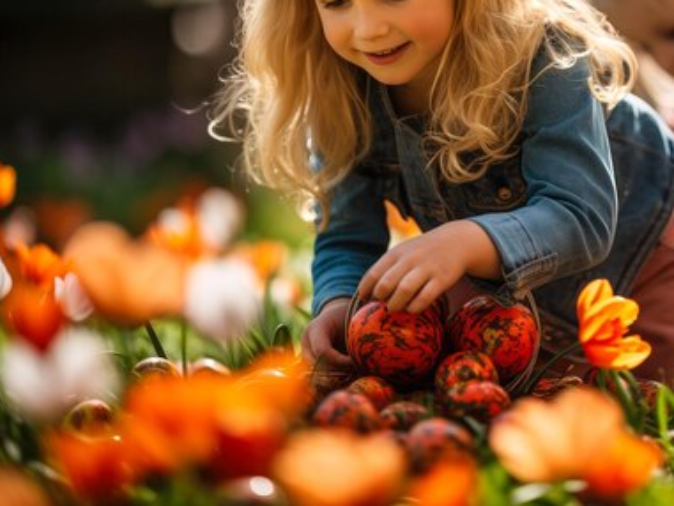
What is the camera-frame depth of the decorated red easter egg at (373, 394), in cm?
223.5
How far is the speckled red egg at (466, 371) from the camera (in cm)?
224.2
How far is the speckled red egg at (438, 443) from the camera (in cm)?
210.0
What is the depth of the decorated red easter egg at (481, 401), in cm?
219.6
